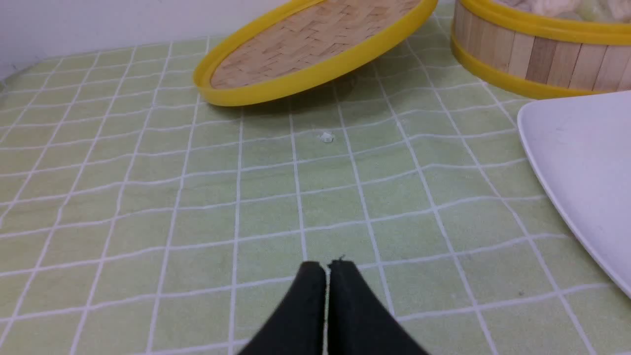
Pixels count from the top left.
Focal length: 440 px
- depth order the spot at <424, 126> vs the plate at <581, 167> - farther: The spot at <424, 126>
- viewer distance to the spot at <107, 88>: 19.9 in
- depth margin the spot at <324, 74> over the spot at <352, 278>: 10.1 in
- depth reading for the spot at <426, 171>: 13.7 in
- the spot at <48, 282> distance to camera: 12.0 in
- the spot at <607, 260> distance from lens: 10.5 in
